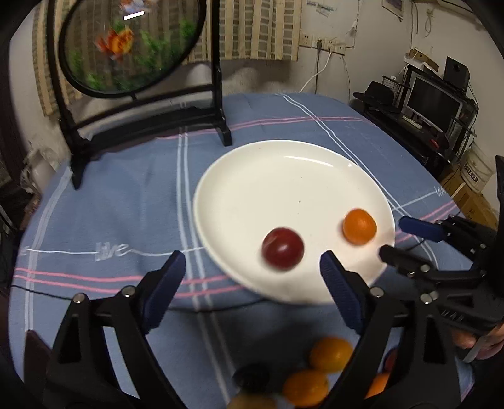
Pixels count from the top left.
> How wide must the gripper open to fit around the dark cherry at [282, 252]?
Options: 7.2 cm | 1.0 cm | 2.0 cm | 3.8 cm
3.8 cm
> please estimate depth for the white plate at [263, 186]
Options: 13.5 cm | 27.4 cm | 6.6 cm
27.4 cm
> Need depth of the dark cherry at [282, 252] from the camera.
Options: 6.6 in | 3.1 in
6.6 in
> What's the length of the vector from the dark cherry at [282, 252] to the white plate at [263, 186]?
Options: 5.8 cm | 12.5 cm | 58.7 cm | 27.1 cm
12.5 cm
